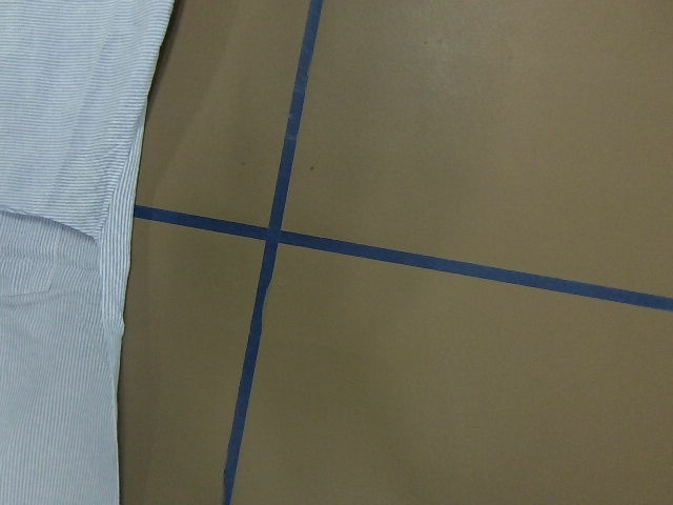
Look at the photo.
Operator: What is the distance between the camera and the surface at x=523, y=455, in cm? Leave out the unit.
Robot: 36.9
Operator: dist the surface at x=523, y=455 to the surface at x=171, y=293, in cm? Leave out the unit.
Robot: 29.8
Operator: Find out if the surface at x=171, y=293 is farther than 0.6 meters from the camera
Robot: no
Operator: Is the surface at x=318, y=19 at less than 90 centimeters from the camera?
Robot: yes
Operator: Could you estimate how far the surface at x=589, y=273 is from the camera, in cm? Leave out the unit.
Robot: 36.7
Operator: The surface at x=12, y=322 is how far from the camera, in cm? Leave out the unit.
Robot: 38.9
